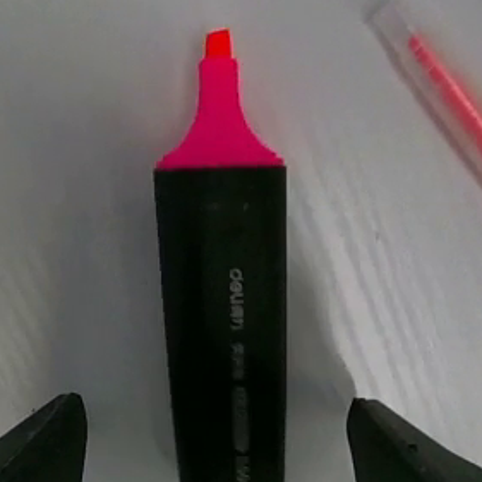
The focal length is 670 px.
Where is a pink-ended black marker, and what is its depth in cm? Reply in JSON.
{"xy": [220, 184], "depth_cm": 12.6}
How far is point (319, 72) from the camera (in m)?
0.142
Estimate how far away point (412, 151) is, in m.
0.146
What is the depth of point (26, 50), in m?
0.138
